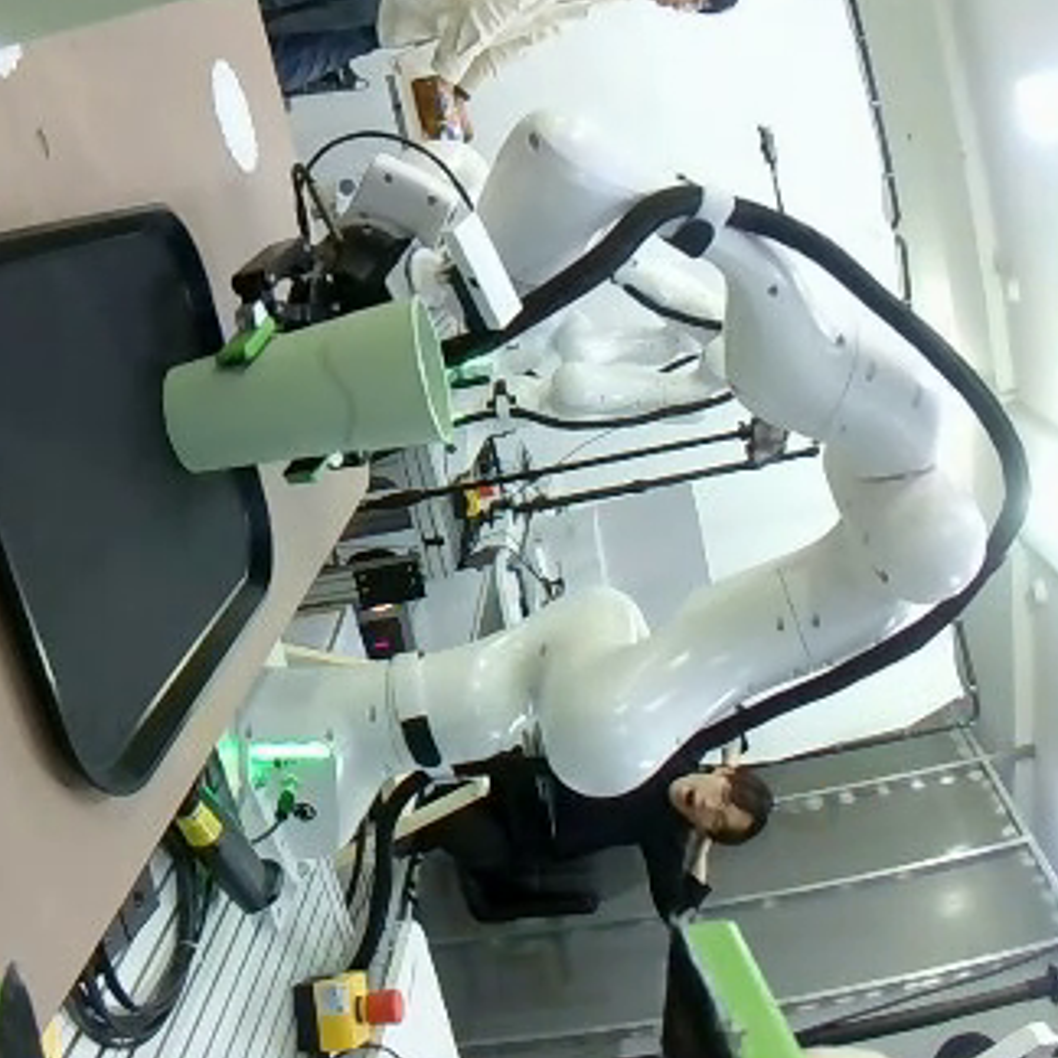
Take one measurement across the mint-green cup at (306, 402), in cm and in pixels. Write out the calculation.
Real span ≈ 7.3 cm
Endpoints: (292, 330), (317, 455)
Apparent span = sqrt((317 - 292)^2 + (455 - 330)^2) = 127 px
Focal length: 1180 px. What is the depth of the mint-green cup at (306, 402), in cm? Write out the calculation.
Distance from the camera = focal length * real span / apparent span = 1180 * 7.3 / 127 = 67.8 cm
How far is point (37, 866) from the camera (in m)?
0.471
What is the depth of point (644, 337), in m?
2.540
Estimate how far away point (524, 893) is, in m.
3.932
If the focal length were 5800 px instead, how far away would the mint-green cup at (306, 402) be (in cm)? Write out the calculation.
Distance from the camera = focal length * real span / apparent span = 5800 * 7.3 / 127 = 333.4 cm
